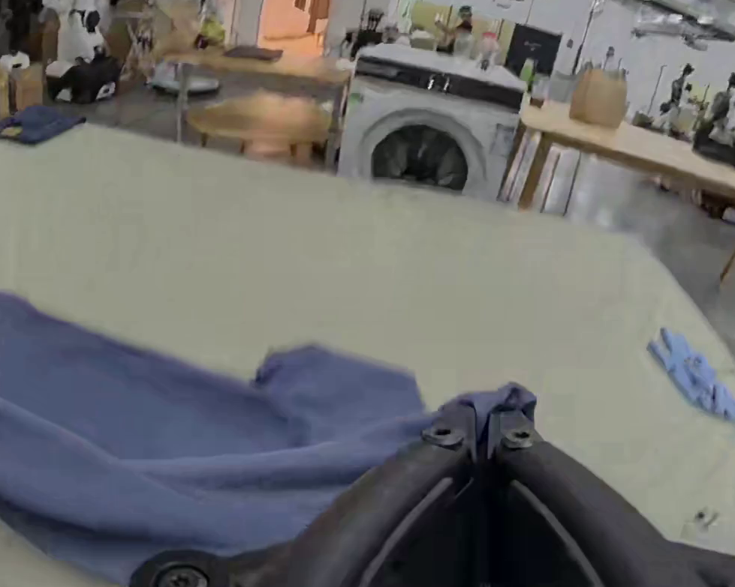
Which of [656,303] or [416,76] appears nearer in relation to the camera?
[656,303]

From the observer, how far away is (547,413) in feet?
1.60

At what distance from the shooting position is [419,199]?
99.6cm

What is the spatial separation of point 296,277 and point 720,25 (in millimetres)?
8754

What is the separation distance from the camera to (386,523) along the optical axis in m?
0.07

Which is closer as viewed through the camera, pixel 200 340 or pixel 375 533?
pixel 375 533

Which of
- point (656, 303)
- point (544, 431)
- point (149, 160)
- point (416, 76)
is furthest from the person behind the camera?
point (416, 76)

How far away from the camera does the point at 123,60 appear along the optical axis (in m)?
3.66

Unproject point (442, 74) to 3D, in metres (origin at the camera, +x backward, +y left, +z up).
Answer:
(-1.225, -0.216, 0.697)

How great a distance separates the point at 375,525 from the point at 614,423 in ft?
1.72

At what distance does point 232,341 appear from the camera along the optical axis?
1.773ft

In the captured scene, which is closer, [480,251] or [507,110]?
[480,251]

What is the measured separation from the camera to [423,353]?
564mm

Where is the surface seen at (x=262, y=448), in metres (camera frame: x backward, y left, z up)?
(-0.411, 0.109, -0.154)

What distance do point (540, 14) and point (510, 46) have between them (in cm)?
82.1

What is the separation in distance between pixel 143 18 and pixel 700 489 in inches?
208.67

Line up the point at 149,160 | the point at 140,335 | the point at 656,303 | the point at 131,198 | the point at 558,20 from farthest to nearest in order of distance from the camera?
the point at 558,20 → the point at 149,160 → the point at 131,198 → the point at 656,303 → the point at 140,335

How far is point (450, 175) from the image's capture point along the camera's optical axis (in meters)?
1.46

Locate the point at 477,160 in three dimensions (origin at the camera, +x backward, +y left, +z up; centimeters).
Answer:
(-137.1, -36.8, 45.3)

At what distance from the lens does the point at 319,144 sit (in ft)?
5.81

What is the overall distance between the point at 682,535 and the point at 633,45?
8049 mm

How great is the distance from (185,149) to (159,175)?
0.20 m

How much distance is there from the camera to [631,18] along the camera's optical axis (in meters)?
5.35
